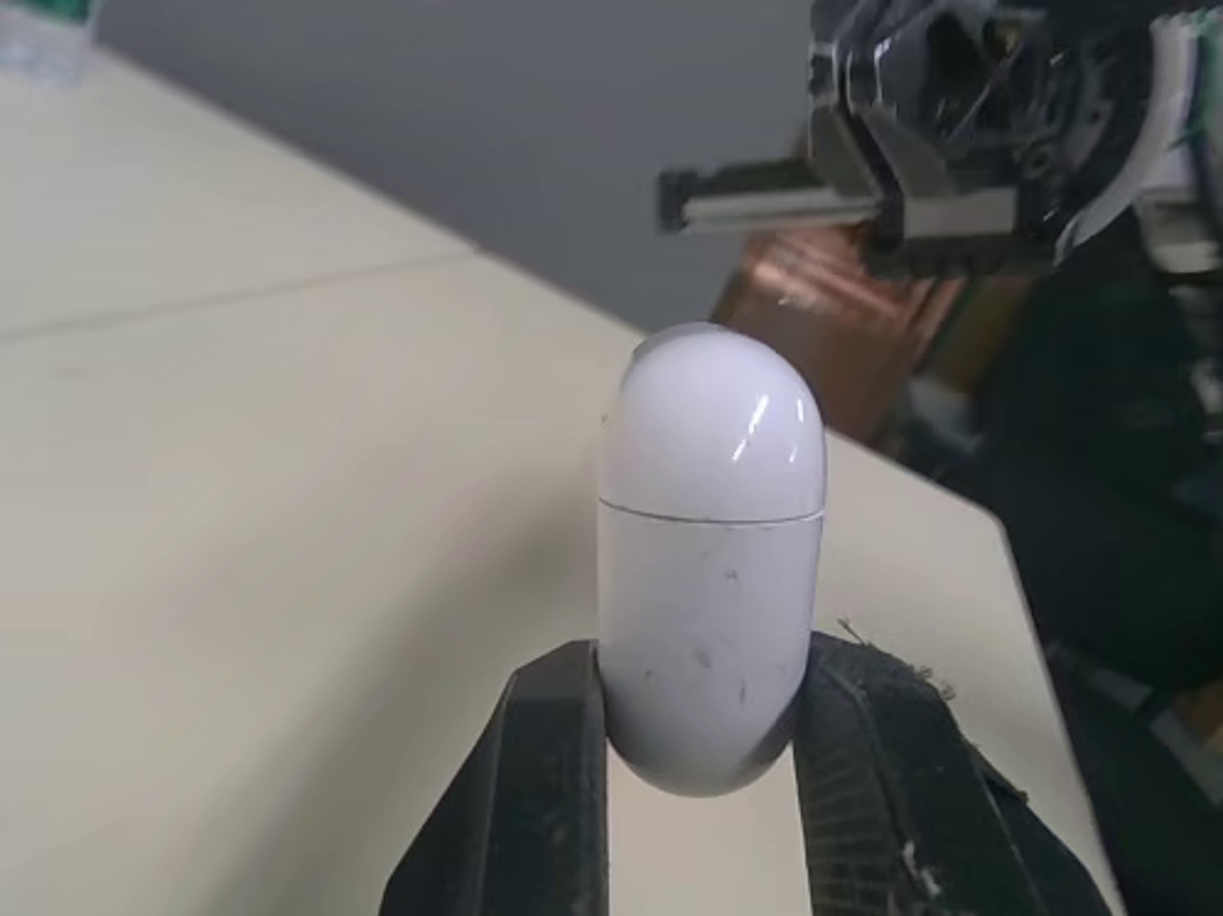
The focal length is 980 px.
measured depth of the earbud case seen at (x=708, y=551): 8cm
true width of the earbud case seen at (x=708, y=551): 2cm
